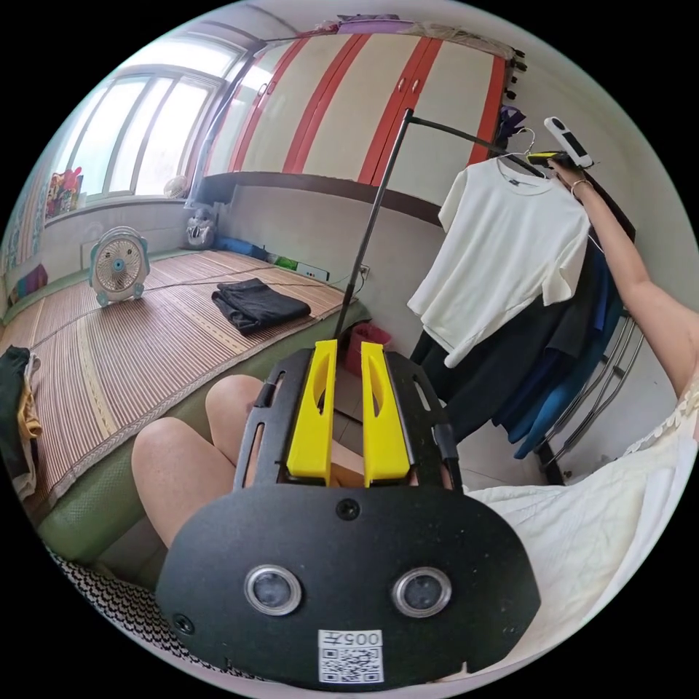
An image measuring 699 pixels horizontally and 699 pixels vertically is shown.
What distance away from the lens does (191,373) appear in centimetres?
49.8

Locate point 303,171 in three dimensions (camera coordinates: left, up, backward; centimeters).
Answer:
(30.3, 113.1, -95.1)

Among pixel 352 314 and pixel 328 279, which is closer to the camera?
pixel 352 314

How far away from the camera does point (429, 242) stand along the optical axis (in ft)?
4.717

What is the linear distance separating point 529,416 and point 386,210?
167.8 centimetres

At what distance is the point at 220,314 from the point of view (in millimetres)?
782

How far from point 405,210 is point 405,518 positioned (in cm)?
169.3

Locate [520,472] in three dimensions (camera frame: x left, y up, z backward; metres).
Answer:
(-1.368, -0.963, -1.167)

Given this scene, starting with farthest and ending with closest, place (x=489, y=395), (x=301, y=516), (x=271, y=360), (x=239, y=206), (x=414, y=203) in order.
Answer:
(x=239, y=206), (x=414, y=203), (x=271, y=360), (x=489, y=395), (x=301, y=516)

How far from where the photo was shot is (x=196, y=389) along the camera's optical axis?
47.3cm

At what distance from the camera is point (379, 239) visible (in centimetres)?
153.3

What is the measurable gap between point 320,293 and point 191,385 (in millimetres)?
1037

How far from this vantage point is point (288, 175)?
1032 mm

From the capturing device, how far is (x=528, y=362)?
500mm

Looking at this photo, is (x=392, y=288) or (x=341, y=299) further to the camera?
(x=392, y=288)

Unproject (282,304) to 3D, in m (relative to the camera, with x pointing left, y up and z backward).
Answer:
(0.338, 0.236, -0.932)

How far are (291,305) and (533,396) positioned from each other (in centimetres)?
110.1

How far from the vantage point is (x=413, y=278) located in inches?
62.38

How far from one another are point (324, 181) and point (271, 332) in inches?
43.21

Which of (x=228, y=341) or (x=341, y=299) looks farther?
(x=341, y=299)

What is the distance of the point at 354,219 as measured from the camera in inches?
59.89

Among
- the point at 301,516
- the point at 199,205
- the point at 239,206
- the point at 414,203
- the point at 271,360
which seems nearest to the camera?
the point at 301,516

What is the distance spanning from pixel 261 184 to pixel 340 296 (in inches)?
57.22
